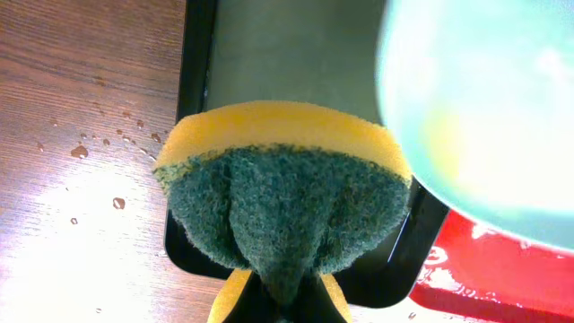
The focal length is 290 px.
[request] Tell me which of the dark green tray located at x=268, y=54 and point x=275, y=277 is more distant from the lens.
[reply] It would be the dark green tray located at x=268, y=54.
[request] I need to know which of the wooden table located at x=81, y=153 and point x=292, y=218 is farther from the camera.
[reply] The wooden table located at x=81, y=153, I'd say.
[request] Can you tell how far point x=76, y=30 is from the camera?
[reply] Roughly 201 millimetres from the viewpoint.
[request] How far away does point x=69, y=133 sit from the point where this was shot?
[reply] Somewhere near 227 millimetres.
